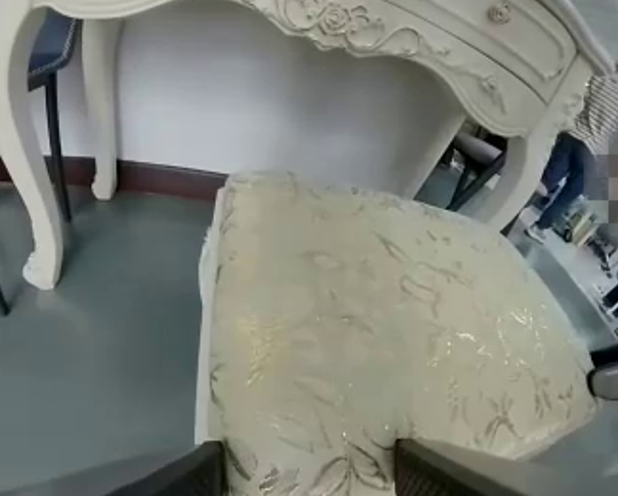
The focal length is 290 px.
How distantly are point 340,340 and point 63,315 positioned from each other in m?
0.65

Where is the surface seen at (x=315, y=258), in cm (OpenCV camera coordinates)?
(0.3, 0.5, 13.5)

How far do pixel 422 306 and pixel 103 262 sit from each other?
0.74 m

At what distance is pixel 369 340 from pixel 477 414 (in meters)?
0.06

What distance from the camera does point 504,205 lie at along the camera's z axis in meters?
0.55

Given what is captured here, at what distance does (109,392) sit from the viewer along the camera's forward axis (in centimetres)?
40.9

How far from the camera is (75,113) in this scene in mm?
680

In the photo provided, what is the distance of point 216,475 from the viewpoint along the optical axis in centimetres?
6.5

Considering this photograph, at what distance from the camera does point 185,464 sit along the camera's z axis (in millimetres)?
57

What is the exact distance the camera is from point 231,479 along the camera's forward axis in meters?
0.07

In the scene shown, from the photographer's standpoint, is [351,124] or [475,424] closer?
[475,424]

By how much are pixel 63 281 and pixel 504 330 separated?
78.6 centimetres

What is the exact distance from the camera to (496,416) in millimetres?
102

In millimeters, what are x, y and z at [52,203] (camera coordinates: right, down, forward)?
(-490, -111, 458)

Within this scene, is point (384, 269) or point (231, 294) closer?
point (231, 294)

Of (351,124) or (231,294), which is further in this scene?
(351,124)

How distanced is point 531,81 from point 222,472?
0.61 meters

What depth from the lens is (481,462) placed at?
0.06 meters

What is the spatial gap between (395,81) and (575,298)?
6.660ft

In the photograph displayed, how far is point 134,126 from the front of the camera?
29.74 inches

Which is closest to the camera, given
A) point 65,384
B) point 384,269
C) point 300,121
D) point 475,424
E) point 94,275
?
point 475,424

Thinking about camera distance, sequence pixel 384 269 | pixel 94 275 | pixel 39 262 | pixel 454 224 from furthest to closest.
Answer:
pixel 94 275, pixel 39 262, pixel 454 224, pixel 384 269

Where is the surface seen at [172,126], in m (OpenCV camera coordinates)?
(-0.382, -0.358, 0.780)
